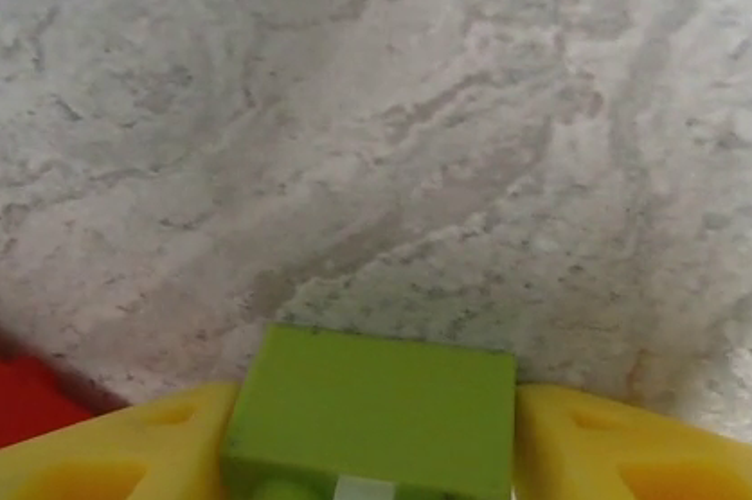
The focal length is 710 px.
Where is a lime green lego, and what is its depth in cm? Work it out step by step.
Location: (369, 443)
Opposite edges: (222, 453), (509, 467)
Size in pixels = sqrt((509 - 222)**2 + (467 - 453)**2) = 287 px
Actual size ~ 3.1 cm
Depth = focal length * actual size / size in pixels = 710 * 3.1 / 287 = 7.7 cm
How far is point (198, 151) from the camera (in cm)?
7.8
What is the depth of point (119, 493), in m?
0.071
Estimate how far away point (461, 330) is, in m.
0.085
